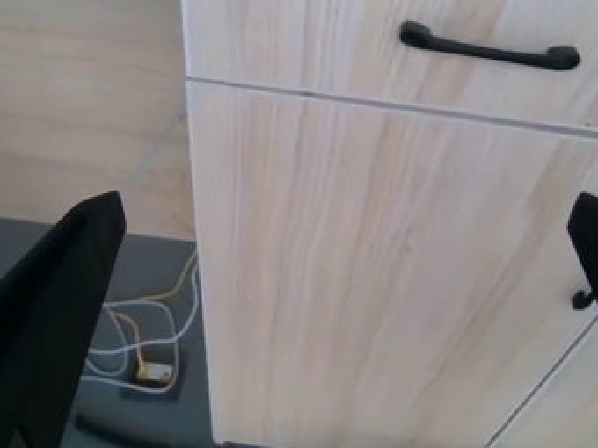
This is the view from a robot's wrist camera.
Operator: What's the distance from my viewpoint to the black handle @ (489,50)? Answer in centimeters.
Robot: 38.5
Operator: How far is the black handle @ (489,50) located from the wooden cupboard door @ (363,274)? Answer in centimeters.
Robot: 28.0
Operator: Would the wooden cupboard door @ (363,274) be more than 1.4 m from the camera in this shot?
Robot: no
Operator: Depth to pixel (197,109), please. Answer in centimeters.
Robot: 46.9
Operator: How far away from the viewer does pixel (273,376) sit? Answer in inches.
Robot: 31.7
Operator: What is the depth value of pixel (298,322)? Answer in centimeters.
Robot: 68.4
